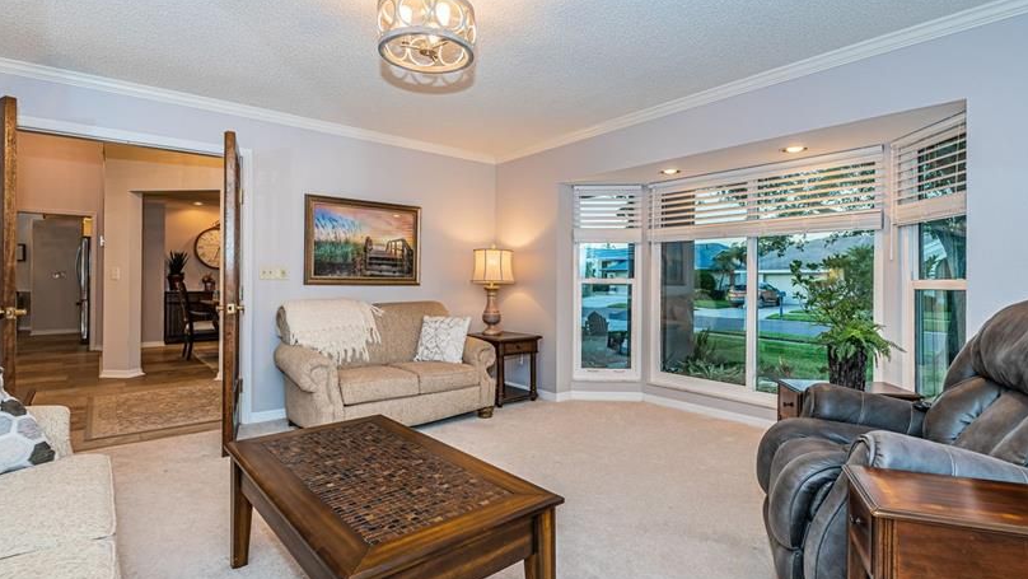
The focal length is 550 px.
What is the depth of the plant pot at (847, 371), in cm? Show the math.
Endpoints: (852, 347), (852, 389)
Physical span: about 23.5 cm
Span in pixels = 389 - 347 = 42 px
Distance from the camera = focal length * physical span / span in pixels = 550 * 23.5 / 42 = 307.7 cm
